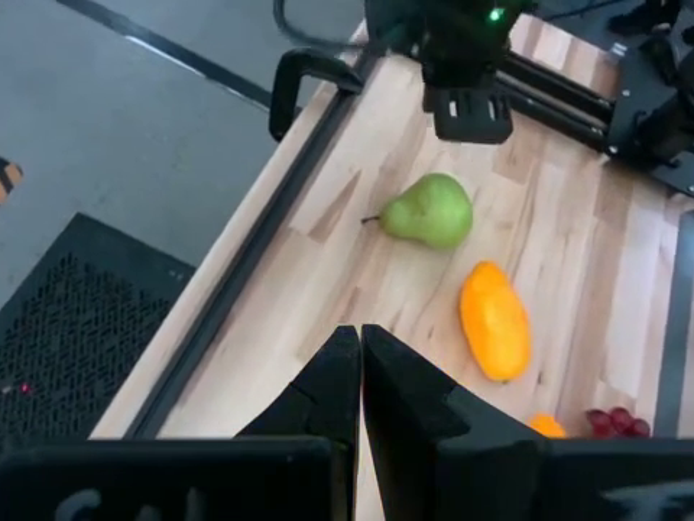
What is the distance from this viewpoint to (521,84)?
2.061ft

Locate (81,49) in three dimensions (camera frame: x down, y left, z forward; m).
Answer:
(-0.699, 0.882, 1.495)

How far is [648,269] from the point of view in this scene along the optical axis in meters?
0.560

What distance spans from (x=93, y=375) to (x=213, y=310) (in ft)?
1.089

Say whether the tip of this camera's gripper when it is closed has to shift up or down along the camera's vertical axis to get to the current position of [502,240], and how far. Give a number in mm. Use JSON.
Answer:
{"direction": "up", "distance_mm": 41}

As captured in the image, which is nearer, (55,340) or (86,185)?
(55,340)

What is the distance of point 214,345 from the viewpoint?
41.2 centimetres

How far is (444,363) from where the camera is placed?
457mm

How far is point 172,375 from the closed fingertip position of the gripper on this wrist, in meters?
0.317

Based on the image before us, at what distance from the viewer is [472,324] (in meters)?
0.451

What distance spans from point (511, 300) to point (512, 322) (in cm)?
2.1

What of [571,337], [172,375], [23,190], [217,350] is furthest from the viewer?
[23,190]

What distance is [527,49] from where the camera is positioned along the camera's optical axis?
0.671 meters

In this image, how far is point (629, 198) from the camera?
59.9 centimetres

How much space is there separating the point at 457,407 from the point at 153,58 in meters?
1.764

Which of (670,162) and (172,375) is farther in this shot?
(670,162)

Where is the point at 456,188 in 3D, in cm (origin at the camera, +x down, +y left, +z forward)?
(-6.9, -10.5, 46.6)

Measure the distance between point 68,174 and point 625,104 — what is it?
1.358m

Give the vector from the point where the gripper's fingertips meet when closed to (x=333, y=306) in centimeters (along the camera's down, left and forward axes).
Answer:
(2.4, 1.7, 34.5)

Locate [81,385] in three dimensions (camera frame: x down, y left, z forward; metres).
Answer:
(0.171, 0.362, 0.610)

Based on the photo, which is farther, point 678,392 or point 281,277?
point 678,392

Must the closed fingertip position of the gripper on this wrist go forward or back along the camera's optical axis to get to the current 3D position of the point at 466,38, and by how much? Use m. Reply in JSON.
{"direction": "forward", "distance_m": 0.237}

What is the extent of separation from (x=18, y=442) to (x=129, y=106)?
3.842 ft

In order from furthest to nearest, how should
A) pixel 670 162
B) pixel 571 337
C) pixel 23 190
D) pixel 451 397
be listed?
pixel 23 190 → pixel 670 162 → pixel 571 337 → pixel 451 397

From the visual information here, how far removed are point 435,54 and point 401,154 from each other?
18.9cm

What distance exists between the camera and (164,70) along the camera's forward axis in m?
1.531

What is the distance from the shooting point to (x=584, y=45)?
0.704 meters
